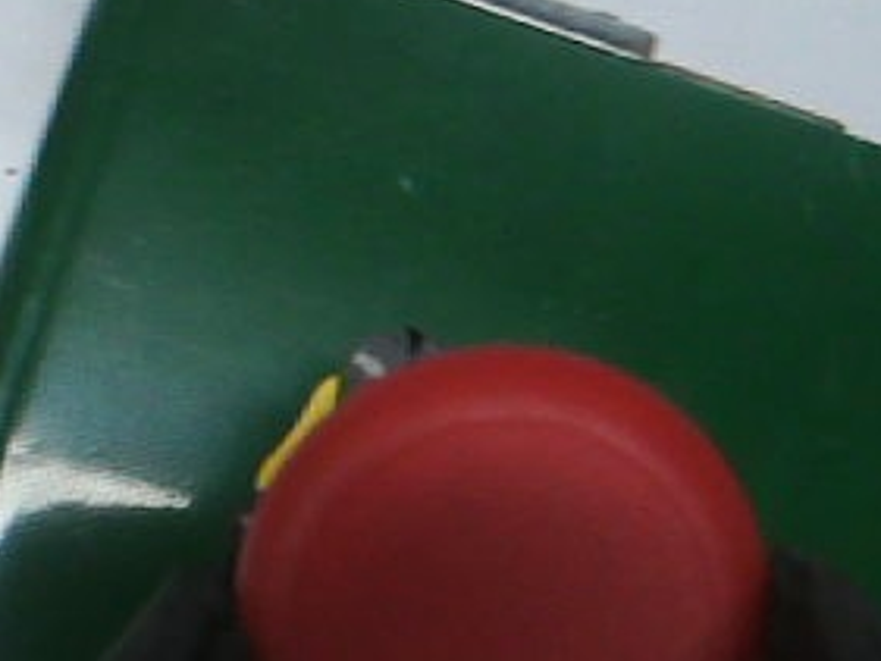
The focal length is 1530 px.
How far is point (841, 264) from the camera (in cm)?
23.0
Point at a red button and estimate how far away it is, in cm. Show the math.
Pixel: (503, 565)
Opposite edges: (246, 624), (760, 624)
Span in pixels = 760 − 246 = 514 px
Physical span ≈ 3.9 cm
Distance = focal length × physical span ÷ span in pixels = 1530 × 3.9 ÷ 514 = 11.6 cm
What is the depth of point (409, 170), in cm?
21.7
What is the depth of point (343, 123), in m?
0.215
